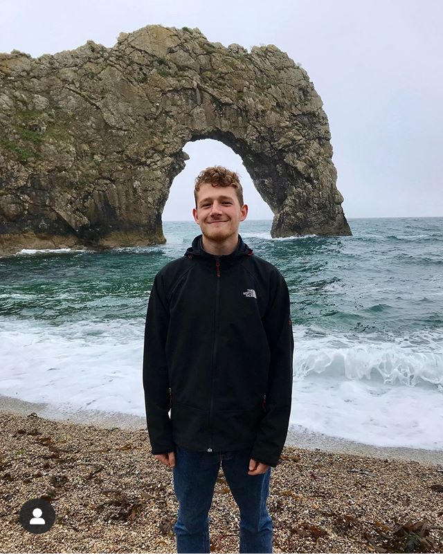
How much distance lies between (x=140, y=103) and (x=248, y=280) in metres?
41.8

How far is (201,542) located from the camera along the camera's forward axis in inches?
92.8

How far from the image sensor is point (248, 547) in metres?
2.38

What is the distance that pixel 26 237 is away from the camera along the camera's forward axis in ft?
110

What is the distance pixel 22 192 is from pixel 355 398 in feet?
117

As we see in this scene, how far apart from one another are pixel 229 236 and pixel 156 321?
2.46 feet

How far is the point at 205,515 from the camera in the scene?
7.61 ft

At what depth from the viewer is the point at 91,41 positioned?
3762 centimetres

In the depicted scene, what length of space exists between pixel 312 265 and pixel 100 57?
32.6 meters

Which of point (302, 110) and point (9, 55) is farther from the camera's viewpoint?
point (302, 110)

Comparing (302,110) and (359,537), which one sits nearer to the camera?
(359,537)

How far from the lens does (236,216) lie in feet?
7.54

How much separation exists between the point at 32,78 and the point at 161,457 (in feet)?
144

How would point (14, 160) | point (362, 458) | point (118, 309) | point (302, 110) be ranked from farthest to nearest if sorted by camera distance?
1. point (302, 110)
2. point (14, 160)
3. point (118, 309)
4. point (362, 458)

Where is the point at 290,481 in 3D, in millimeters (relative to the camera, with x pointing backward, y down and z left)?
(-3924, 2298, -774)

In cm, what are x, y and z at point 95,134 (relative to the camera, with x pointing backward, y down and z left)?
(-3700, -1514, 1338)

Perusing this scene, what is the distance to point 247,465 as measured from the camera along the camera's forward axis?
7.34ft

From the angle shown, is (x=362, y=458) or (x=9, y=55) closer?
(x=362, y=458)

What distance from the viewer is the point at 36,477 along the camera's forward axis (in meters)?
3.88

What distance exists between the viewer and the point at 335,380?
779cm

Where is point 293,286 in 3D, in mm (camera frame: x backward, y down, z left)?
(-18266, 489, -3783)

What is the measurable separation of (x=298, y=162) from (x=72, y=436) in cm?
4432

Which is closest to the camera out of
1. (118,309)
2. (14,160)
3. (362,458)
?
(362,458)
